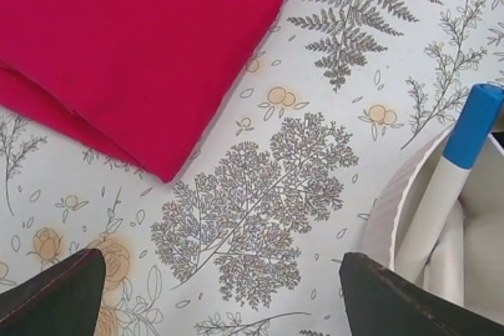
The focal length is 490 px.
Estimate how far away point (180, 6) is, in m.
0.284
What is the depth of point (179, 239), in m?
0.288
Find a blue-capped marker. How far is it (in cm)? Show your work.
Pixel: (487, 98)
Edges: (433, 173), (462, 187)
Apparent size = √((462 − 433)² + (187 − 173)²) = 32 px
Physical size ≈ 1.2 cm
Distance from the camera = focal length × physical size / apparent size = 490 × 1.2 / 32 = 18.4 cm
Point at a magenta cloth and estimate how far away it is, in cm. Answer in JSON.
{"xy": [106, 18], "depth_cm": 28.2}
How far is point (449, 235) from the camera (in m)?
0.206
